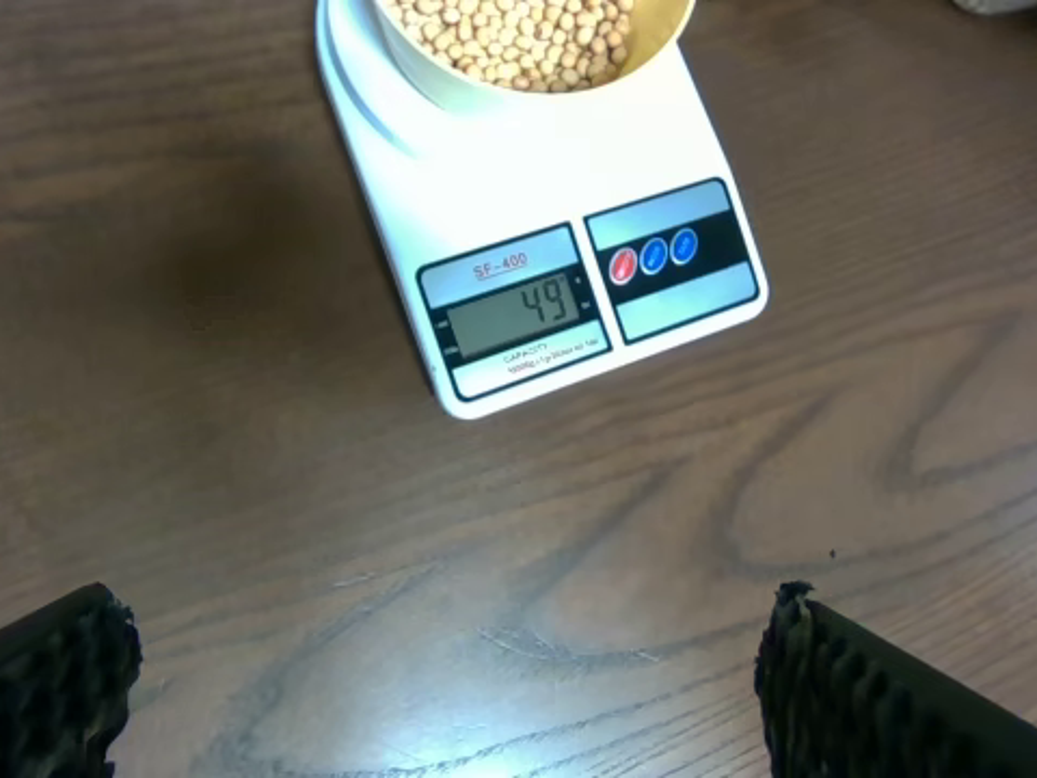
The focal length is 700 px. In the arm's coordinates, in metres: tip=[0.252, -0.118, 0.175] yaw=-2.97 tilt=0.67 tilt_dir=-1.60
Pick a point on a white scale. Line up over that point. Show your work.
White scale: pixel (530, 217)
Going straight down, the gripper lands at: (378, 567)
Error right in the image ≈ 0.054 m
Error up in the image ≈ 0.138 m
Image right, in the arm's axes = (cos(yaw), sin(yaw)) = (cos(-2.97), sin(-2.97)) = (-0.985, -0.171)
Image up, in the arm's axes = (-sin(yaw), cos(yaw)) = (0.171, -0.985)
Move = error right × image right + error up × image up = 0.054 × (-0.985, -0.171) + 0.138 × (0.171, -0.985) = (-0.030, -0.145) m
Goal = tip + move = (0.252, -0.118) + (-0.030, -0.145) = (0.222, -0.263) m
Distance to move = √((-0.030)² + (-0.145)²) = 0.148 m
Lined up before moving (within 0.02 m)? 0.148 ≥ 0.02, so no
